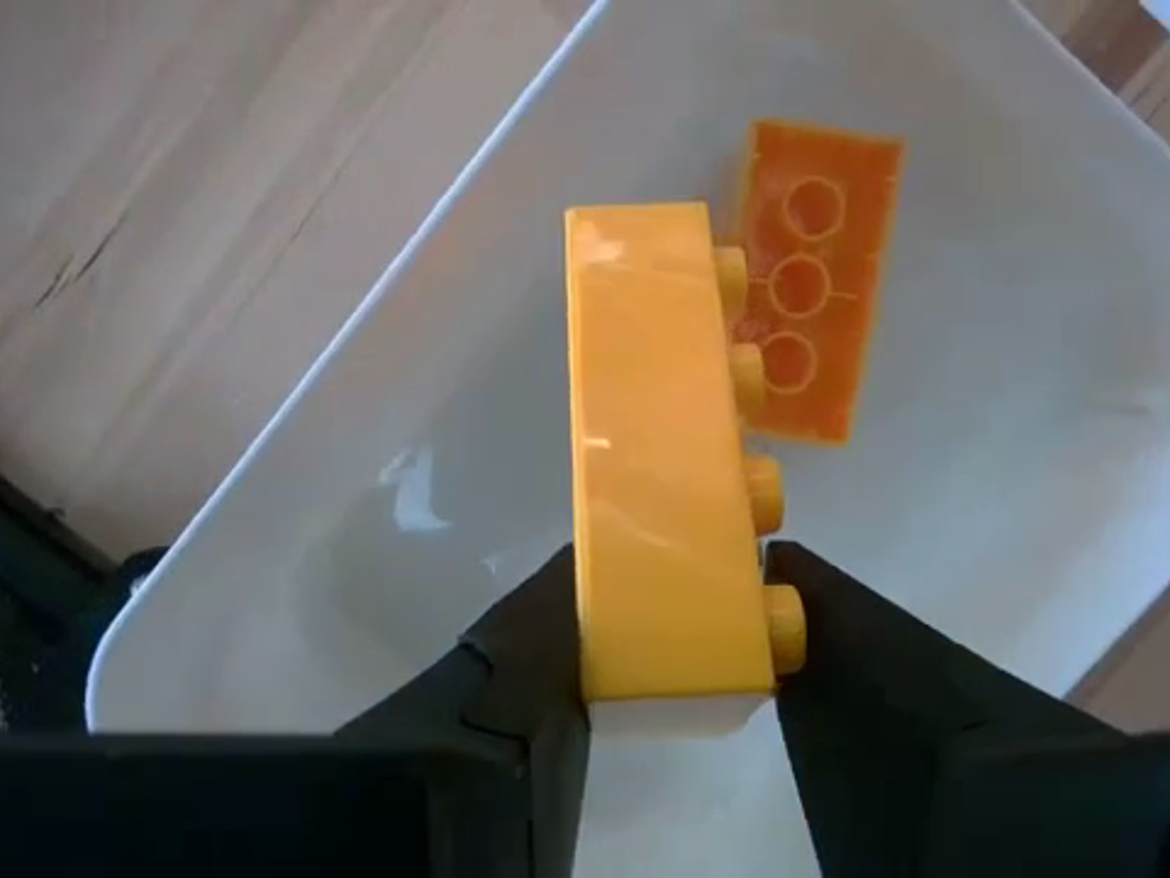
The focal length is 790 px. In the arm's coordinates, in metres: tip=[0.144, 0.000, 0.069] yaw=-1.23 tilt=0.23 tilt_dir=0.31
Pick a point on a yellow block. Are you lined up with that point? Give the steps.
Yellow block: pixel (678, 501)
Spot straight below the gripper: (690, 584)
Gap right in the image ≈ -0.004 m
Gap up in the image ≈ 0.015 m
Image right, in the arm's axes = (cos(yaw), sin(yaw)) = (cos(-1.23), sin(-1.23)) = (0.334, -0.942)
Image up, in the arm's axes = (-sin(yaw), cos(yaw)) = (0.942, 0.334)
Move = gap right * image right + gap up * image up = -0.004 * (0.334, -0.942) + 0.015 * (0.942, 0.334) = (0.013, 0.009) m
Target = tip + move = (0.144, 0.000) + (0.013, 0.009) = (0.157, 0.009) m
Distance to move = sqrt(0.013^2 + 0.009^2) = 0.016 m
Lined up (within 0.02 m)? 0.016 < 0.02, so yes
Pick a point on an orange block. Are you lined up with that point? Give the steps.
Orange block: pixel (820, 181)
Spot straight below the gripper: (690, 584)
Gap right in the image ≈ 0.032 m
Gap up in the image ≈ 0.067 m
Image right, in the arm's axes = (cos(yaw), sin(yaw)) = (cos(-1.23), sin(-1.23)) = (0.334, -0.942)
Image up, in the arm's axes = (-sin(yaw), cos(yaw)) = (0.942, 0.334)
Move = gap right * image right + gap up * image up = 0.032 * (0.334, -0.942) + 0.067 * (0.942, 0.334) = (0.074, -0.008) m
Target = tip + move = (0.144, 0.000) + (0.074, -0.008) = (0.218, -0.008) m
Distance to move = sqrt(0.074^2 + (-0.008)^2) = 0.074 m
Lined up (within 0.02 m)? 0.074 >= 0.02, so no
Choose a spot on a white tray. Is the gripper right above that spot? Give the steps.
White tray: pixel (1129, 369)
Spot straight below the gripper: (690, 584)
Gap right in the image ≈ 0.116 m
Gap up in the image ≈ 0.028 m
Image right, in the arm's axes = (cos(yaw), sin(yaw)) = (cos(-1.23), sin(-1.23)) = (0.334, -0.942)
Image up, in the arm's axes = (-sin(yaw), cos(yaw)) = (0.942, 0.334)
Move = gap right * image right + gap up * image up = 0.116 * (0.334, -0.942) + 0.028 * (0.942, 0.334) = (0.065, -0.100) m
Target = tip + move = (0.144, 0.000) + (0.065, -0.100) = (0.209, -0.100) m
Distance to move = sqrt(0.065^2 + (-0.100)^2) = 0.119 m
Lined up (within 0.02 m)? 0.119 >= 0.02, so no
